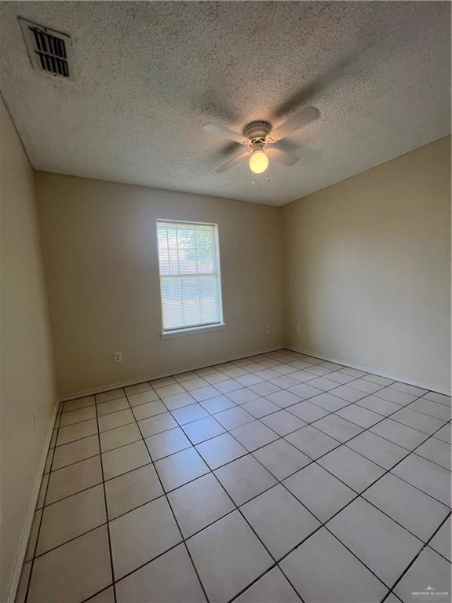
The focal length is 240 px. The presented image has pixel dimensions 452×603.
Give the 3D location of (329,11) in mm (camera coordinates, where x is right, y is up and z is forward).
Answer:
(490, 1367, 1117)

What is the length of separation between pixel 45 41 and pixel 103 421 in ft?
8.70

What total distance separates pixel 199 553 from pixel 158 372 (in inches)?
88.2

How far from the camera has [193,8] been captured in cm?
107

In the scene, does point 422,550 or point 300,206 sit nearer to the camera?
point 422,550

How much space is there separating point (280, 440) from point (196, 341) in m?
1.88

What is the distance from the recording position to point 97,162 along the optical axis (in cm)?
239

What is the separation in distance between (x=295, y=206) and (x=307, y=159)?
139cm

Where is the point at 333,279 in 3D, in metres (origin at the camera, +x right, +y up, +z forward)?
(1.54, 0.32, 3.40)

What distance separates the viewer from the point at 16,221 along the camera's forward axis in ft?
5.28

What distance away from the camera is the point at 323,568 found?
1016 millimetres

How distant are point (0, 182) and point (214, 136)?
1.55 metres

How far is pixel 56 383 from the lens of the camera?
2.59m

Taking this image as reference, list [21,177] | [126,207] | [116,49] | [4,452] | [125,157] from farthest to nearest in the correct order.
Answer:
[126,207], [125,157], [21,177], [116,49], [4,452]

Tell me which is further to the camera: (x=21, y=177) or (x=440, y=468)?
(x=21, y=177)

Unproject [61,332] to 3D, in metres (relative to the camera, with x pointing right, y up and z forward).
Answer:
(-1.83, -0.34, 2.63)

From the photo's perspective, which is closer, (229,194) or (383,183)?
(383,183)

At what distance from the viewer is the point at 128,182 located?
2865 mm

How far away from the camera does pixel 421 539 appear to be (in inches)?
43.8

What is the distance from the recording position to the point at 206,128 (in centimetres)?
161

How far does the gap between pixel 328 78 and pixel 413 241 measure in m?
1.88

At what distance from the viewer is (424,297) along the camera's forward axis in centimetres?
249

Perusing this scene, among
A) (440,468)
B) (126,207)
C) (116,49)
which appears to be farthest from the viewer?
(126,207)
